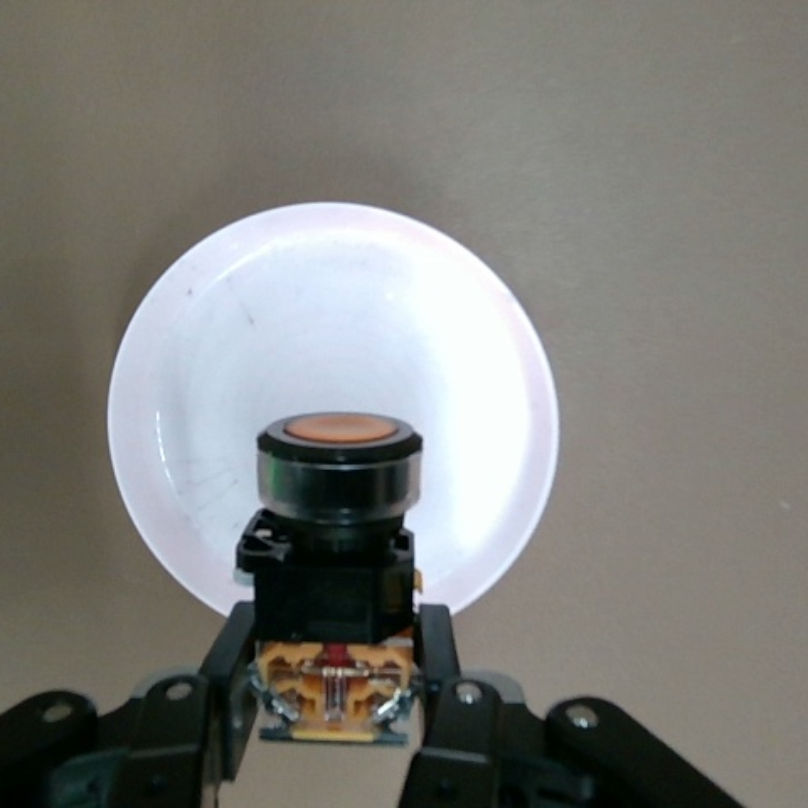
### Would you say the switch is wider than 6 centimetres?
no

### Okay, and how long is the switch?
6.8 centimetres

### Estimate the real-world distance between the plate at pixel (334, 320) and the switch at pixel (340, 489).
15.7 centimetres

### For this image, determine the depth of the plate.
27.1 centimetres

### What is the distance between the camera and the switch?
12.3 centimetres

